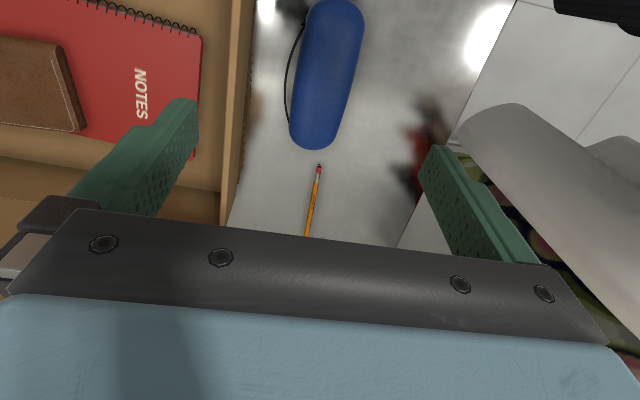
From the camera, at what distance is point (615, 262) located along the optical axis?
27.6cm

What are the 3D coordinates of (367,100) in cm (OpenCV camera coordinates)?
(5.7, -11.9, 36.9)

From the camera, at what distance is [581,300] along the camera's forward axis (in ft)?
1.099

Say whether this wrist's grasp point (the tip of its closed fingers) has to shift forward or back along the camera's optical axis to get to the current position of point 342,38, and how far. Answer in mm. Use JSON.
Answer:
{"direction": "forward", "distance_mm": 143}

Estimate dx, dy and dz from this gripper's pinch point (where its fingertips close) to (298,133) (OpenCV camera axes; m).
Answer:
(-0.023, -0.047, 0.201)

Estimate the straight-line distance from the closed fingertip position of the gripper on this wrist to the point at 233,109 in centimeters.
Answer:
17.3

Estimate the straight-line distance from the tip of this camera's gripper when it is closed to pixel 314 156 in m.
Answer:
0.265

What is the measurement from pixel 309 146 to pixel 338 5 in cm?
14.4

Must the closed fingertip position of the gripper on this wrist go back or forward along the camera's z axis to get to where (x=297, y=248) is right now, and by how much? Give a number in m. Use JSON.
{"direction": "back", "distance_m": 0.085}

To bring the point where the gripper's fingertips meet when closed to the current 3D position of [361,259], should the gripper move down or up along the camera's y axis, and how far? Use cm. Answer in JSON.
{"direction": "down", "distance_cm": 4.1}

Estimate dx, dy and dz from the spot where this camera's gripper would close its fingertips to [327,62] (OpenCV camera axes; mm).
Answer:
(9, -107, 154)

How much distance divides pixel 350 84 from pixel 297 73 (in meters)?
0.057

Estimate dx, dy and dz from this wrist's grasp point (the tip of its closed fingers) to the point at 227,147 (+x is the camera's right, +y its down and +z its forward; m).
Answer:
(-0.093, -0.025, 0.164)

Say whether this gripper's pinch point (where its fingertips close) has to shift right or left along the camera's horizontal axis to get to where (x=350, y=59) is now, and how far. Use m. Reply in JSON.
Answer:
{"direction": "right", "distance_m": 0.032}

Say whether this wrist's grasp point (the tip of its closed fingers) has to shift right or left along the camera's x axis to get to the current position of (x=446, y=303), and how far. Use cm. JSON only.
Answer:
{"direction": "right", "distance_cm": 2.7}

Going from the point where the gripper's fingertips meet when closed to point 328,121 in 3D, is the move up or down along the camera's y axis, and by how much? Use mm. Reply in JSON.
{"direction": "up", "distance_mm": 59}

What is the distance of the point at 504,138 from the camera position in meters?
0.451

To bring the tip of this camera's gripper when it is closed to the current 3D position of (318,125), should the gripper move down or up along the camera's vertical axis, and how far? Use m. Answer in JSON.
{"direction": "up", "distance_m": 0.055}

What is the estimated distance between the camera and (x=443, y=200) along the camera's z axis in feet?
0.442
